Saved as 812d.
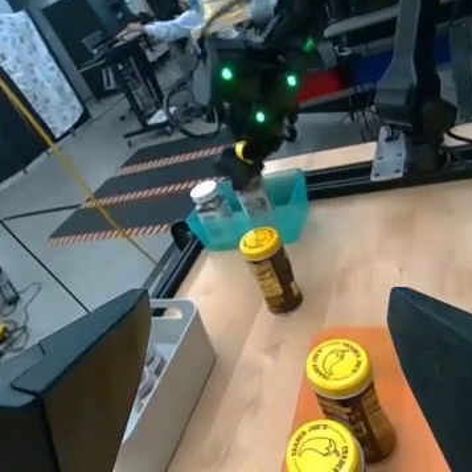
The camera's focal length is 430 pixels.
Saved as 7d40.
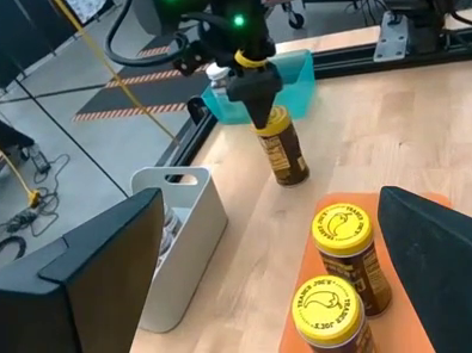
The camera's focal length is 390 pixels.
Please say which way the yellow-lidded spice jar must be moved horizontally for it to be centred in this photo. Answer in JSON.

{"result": "left"}

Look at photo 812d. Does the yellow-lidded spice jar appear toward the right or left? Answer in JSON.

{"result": "right"}

